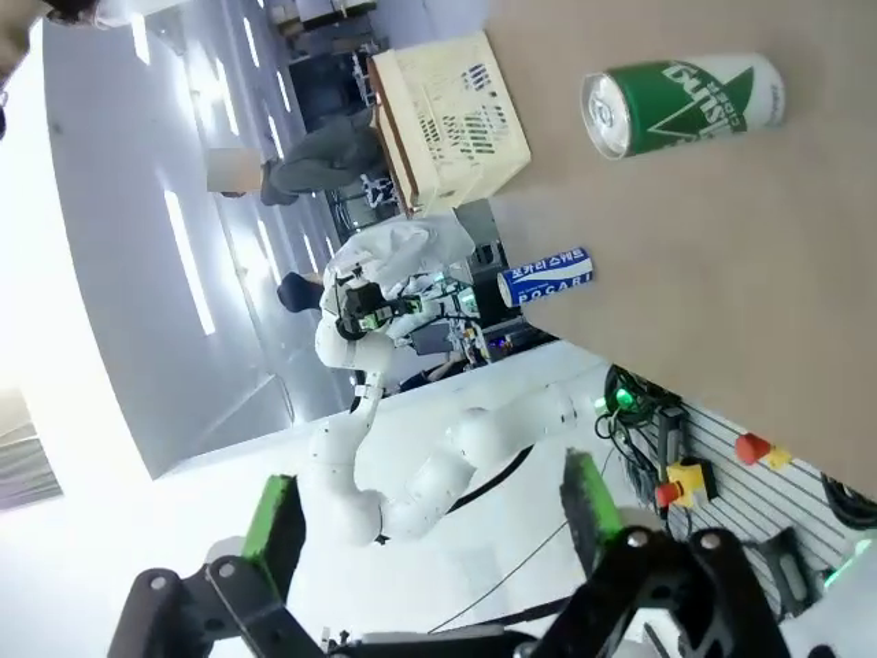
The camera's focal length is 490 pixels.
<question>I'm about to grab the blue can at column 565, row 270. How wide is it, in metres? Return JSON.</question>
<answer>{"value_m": 0.050}</answer>
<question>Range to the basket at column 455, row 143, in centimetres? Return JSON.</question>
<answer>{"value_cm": 74.1}</answer>
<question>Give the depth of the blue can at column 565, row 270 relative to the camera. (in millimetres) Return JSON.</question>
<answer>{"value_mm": 670}</answer>
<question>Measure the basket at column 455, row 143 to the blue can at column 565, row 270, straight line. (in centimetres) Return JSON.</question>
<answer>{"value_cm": 27.4}</answer>
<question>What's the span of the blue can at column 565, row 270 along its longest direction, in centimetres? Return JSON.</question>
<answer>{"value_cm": 13.8}</answer>
